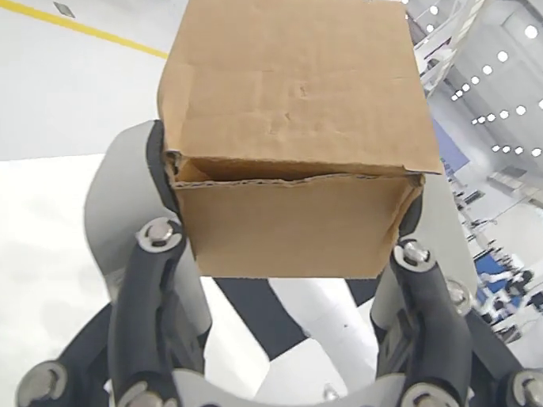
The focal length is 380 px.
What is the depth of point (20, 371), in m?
0.453
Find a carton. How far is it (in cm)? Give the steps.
Pixel: (301, 87)
Edges: (164, 133), (433, 135)
Size in the image = √((433 − 164)² + (135 − 133)²) = 269 px
Physical size ≈ 7.4 cm
Depth = focal length × physical size ÷ size in the image = 380 × 7.4 ÷ 269 = 10.5 cm
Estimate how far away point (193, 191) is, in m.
0.105
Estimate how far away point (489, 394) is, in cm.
7.7
